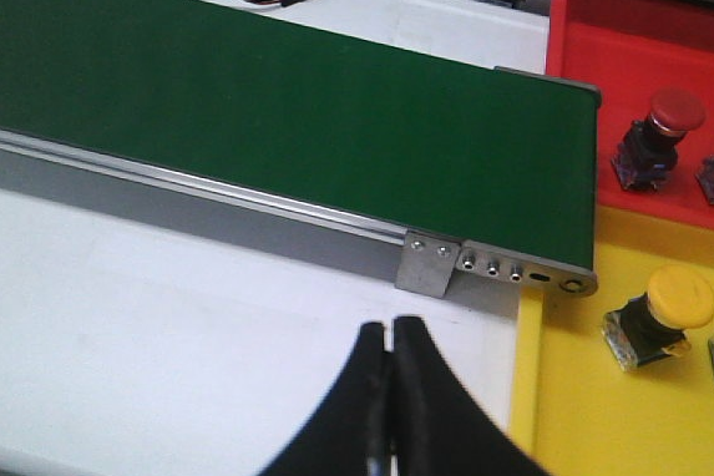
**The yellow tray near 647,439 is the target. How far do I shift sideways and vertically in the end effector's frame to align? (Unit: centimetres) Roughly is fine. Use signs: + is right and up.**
(+15, -19)

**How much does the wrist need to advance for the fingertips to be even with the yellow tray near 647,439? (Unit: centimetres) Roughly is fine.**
19

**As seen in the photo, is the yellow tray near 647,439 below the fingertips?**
yes

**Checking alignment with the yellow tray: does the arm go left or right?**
right

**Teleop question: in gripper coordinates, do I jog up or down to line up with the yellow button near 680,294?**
down

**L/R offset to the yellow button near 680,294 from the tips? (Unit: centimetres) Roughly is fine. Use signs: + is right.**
+16

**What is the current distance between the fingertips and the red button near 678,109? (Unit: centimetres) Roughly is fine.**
37

